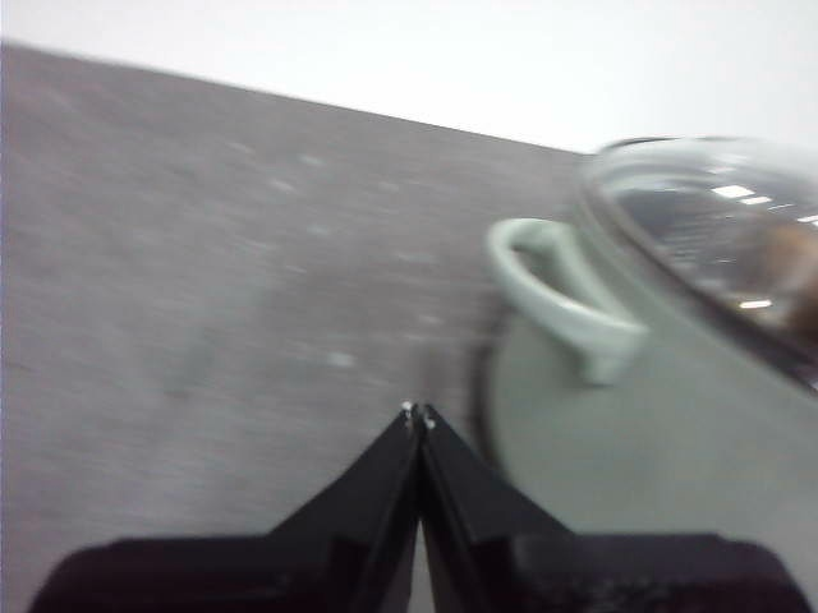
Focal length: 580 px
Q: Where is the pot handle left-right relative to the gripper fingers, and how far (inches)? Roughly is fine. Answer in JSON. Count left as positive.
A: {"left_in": -2}
